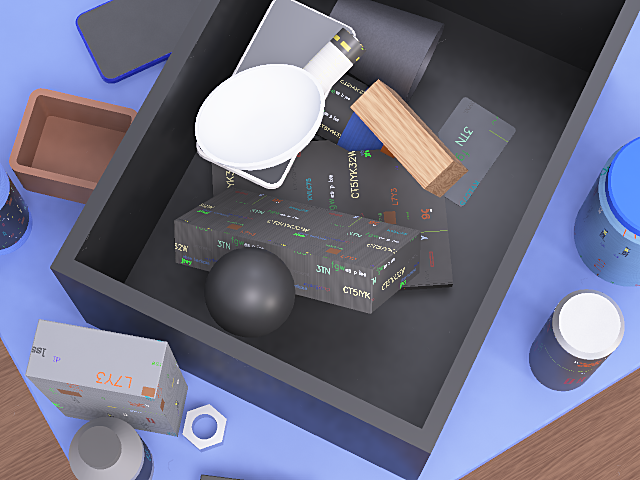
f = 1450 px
Checking: how far is the nut located at (197, 416) from my camera right now, in cm? Reply in plain English. -> Looks like 116.0 centimeters.
Measure the straight-line distance from the block located at (409, 139) to the spot at (406, 389). Answer in cm. Reply in plain English. -> roughly 20.9 centimeters
Depth of the tray located at (66, 143) from the viewer, in cm? Reply in plain English. -> Depth: 124.0 centimeters.
